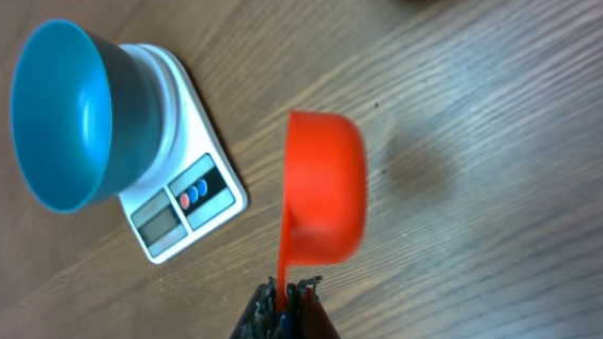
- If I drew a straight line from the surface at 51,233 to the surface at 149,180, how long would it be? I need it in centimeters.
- 27.8 centimeters
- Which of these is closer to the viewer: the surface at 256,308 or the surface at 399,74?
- the surface at 256,308
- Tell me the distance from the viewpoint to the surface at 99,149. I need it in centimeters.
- 37.6 centimeters
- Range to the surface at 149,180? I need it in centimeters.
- 36.3 centimeters
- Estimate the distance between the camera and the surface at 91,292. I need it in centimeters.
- 46.5 centimeters
